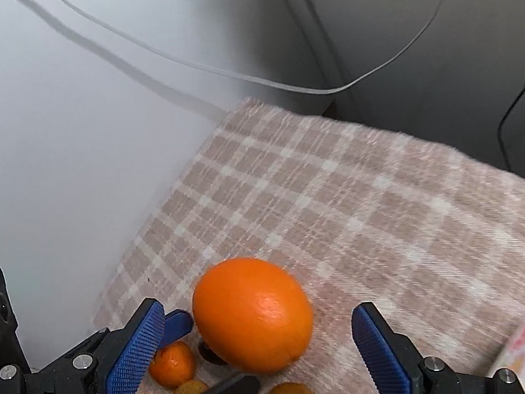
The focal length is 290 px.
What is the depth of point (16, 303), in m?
0.24
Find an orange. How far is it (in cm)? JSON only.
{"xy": [252, 313], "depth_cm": 13.9}
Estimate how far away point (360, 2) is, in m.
0.23
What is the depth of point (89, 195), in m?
0.26
